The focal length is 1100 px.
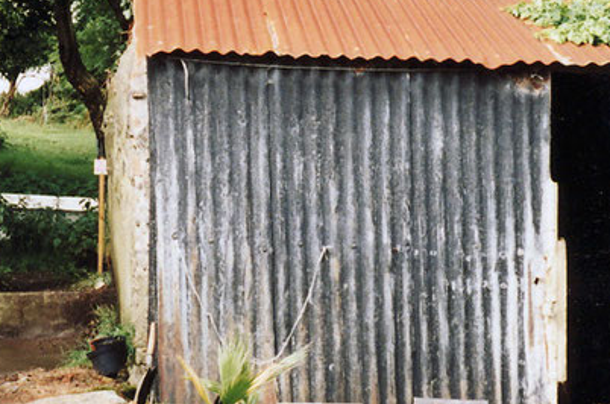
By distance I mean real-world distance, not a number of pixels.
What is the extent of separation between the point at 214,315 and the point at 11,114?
2034 centimetres

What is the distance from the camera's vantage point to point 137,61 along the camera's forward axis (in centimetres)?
881

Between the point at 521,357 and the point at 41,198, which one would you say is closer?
the point at 521,357

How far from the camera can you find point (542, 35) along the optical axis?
8290mm

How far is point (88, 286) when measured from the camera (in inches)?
479

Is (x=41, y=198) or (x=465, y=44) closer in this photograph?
(x=465, y=44)

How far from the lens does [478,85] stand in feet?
26.3

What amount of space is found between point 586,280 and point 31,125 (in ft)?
57.3

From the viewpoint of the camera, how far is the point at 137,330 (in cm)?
912

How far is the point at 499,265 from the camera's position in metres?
7.97

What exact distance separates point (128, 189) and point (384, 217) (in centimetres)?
288

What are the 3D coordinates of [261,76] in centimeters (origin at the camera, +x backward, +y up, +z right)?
(-771, 88, -31)

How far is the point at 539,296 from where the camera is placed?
7.95m

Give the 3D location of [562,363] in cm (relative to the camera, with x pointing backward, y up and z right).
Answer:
(-797, -116, 184)

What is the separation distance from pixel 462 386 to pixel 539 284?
91 centimetres

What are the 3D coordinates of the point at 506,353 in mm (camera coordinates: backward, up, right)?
(-7943, -1085, 1438)

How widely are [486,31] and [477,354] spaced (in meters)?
2.42

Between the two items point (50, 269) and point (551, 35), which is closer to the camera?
point (551, 35)

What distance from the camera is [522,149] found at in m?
8.03

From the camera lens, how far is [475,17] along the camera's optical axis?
865 cm

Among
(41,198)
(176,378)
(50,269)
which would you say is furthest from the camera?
(41,198)

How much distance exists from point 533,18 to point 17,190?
1071cm

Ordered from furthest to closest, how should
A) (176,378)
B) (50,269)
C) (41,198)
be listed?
(41,198) → (50,269) → (176,378)
